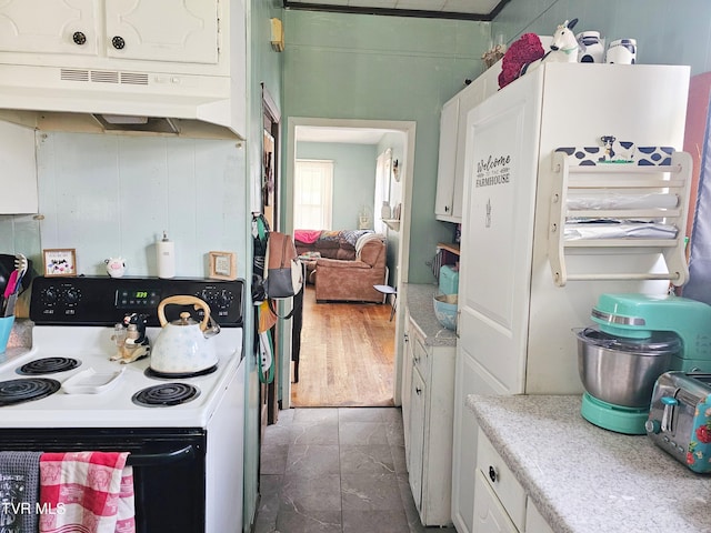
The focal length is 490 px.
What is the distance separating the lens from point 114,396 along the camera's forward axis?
1353 millimetres

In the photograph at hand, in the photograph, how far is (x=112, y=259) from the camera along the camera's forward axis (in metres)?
1.80

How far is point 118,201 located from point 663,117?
179cm

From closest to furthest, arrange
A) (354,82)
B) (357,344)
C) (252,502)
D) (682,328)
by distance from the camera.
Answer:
(682,328) → (252,502) → (354,82) → (357,344)

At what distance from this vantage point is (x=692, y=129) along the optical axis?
4.88 feet

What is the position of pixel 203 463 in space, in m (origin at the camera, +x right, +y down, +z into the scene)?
(-0.40, 0.52, 1.29)

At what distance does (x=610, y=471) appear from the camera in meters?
1.07

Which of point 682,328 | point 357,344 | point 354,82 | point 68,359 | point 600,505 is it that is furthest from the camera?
point 357,344

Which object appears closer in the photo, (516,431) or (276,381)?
(516,431)

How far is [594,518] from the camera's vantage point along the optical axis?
2.96 ft

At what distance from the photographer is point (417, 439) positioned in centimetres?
234

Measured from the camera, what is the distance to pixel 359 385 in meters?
3.94

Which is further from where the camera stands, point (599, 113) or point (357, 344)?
point (357, 344)

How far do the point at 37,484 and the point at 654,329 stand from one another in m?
1.55

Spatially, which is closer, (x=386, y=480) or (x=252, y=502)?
(x=252, y=502)

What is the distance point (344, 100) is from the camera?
10.8 ft

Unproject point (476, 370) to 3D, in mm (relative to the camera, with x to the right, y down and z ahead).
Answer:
(447, 385, 1828)

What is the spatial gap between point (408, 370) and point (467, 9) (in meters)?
2.34

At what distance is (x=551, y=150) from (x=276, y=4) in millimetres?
2046

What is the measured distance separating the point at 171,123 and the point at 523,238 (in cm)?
124

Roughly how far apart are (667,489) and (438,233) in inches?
101

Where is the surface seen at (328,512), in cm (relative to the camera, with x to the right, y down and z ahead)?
(-13, 117, 235)

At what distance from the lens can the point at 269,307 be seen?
89.5 inches
